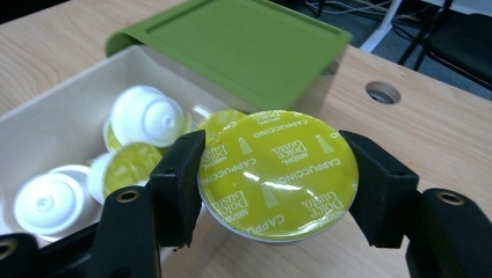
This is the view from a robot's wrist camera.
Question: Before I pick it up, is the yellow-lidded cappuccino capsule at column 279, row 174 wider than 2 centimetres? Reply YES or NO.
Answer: YES

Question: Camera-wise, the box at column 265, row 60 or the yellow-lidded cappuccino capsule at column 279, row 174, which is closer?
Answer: the yellow-lidded cappuccino capsule

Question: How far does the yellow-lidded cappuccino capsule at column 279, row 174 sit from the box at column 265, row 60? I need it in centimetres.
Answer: approximately 12.7 centimetres

